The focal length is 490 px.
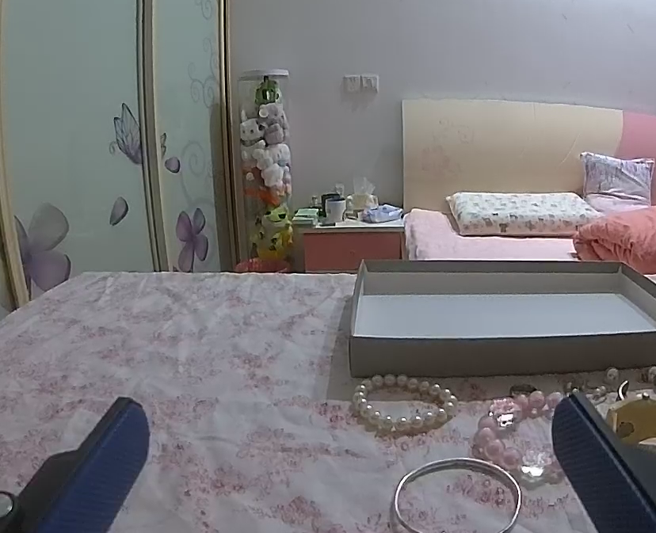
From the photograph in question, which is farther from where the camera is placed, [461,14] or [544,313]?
[461,14]

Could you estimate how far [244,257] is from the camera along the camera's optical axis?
2537mm

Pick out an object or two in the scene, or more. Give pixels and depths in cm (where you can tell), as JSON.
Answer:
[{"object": "silver bangle", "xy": [456, 508]}, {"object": "pearl bracelet", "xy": [405, 402]}, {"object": "yellow watch", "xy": [645, 432], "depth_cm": 25.1}, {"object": "pink bead bracelet", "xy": [502, 428]}, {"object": "shallow grey tray", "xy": [522, 357], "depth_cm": 35.4}]

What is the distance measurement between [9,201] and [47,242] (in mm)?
227

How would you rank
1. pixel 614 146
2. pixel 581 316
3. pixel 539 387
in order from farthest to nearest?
pixel 614 146, pixel 581 316, pixel 539 387

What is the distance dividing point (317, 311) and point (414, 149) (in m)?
1.946

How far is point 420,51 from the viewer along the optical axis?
88.12 inches

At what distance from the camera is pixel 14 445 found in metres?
0.277

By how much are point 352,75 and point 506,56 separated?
0.798m

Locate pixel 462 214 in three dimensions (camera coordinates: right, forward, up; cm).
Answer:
(56.4, 199.3, 22.1)

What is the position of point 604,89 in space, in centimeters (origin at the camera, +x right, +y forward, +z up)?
(145.1, 215.8, 94.7)

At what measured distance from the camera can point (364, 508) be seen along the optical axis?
9.39 inches

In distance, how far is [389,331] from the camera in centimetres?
45.3

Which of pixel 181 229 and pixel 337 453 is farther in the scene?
pixel 181 229

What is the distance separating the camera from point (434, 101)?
224.4cm

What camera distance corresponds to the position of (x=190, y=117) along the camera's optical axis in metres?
1.949

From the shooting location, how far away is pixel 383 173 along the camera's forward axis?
2420 mm

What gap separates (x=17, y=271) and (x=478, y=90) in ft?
7.076
